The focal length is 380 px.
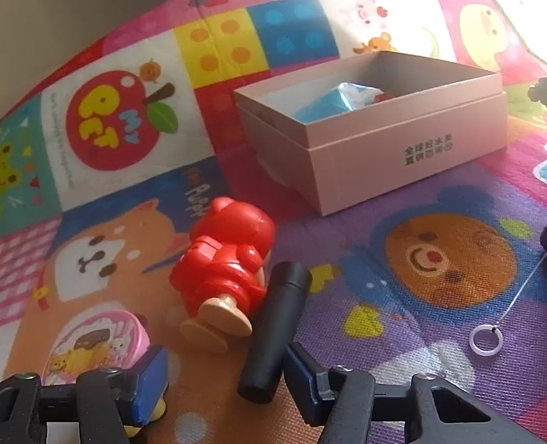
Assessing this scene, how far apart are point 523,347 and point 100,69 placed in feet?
1.687

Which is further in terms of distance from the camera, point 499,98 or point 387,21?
point 387,21

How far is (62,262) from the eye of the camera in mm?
315

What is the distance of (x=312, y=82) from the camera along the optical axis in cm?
41.5

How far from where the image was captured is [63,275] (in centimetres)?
29.3

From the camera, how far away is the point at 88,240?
1.107 ft

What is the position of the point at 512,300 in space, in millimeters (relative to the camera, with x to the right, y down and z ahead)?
(127, 37, 168)

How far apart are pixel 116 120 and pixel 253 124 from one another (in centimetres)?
18.4

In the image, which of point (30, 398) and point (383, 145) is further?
point (383, 145)

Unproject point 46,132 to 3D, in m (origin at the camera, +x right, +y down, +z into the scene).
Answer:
(-0.286, -0.123, 0.417)

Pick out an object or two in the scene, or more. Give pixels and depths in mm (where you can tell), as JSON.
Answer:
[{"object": "pink round tin", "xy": [99, 345]}, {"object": "black cylinder", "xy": [275, 332], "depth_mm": 153}, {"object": "string", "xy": [486, 339]}]

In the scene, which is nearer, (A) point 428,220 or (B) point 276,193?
(A) point 428,220

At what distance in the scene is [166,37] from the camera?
0.439m

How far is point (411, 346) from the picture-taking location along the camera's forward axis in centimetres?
16.3

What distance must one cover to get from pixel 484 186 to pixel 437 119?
6.1 centimetres

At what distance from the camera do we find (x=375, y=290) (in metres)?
0.200

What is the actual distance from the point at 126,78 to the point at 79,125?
8.4cm

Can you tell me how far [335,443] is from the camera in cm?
6.7
